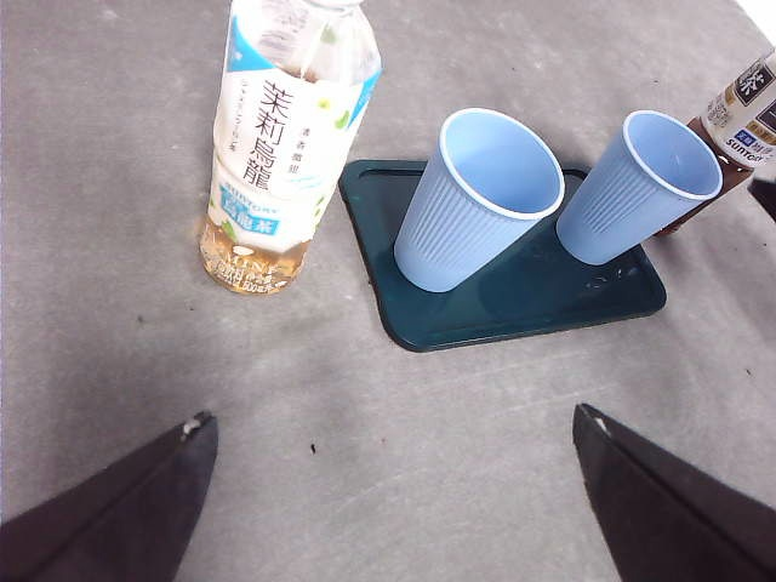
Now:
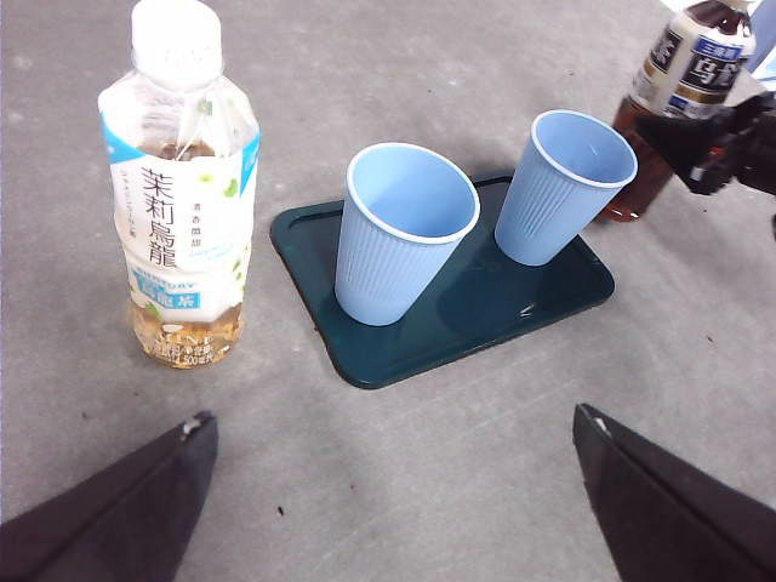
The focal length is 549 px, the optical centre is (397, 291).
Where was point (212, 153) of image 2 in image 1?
[336, 80]
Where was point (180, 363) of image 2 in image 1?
[238, 287]
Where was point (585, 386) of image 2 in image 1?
[620, 392]
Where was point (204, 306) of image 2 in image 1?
[279, 235]
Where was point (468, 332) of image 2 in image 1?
[516, 316]
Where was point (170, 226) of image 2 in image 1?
[275, 146]
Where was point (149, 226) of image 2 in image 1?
[253, 142]
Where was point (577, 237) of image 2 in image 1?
[638, 245]
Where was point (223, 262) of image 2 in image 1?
[311, 194]
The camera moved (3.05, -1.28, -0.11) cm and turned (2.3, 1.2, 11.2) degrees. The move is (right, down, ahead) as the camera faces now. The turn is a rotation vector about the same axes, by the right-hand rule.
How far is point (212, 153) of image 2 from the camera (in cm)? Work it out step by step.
In image 1: (336, 80)
Lens distortion: small
Corrected for the turn = (336, 80) rotated by (-2.3, -1.2, -11.2) degrees = (288, 121)
Shift in x = 288 - 212 = 76 px
Pixels from centre = 288 - 397 = -109 px
Depth = (focal length * move right - pixels from centre * move ahead) / shift = (549 * 3.05 - (-109) * (-0.11)) / 76 = (1674.45 - 11.99) / 76 = 1662.46 / 76 = 21.9 cm
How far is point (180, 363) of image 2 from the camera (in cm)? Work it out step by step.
In image 1: (238, 287)
Lens distortion: small
Corrected for the turn = (238, 287) rotated by (-2.3, -1.2, -11.2) degrees = (230, 341)
Shift in x = 230 - 180 = 50 px
Pixels from centre = 230 - 397 = -167 px
Depth = (focal length * move right - pixels from centre * move ahead) / shift = (549 * 3.05 - (-167) * (-0.11)) / 50 = (1674.45 - 18.37) / 50 = 1656.08 / 50 = 33.1 cm
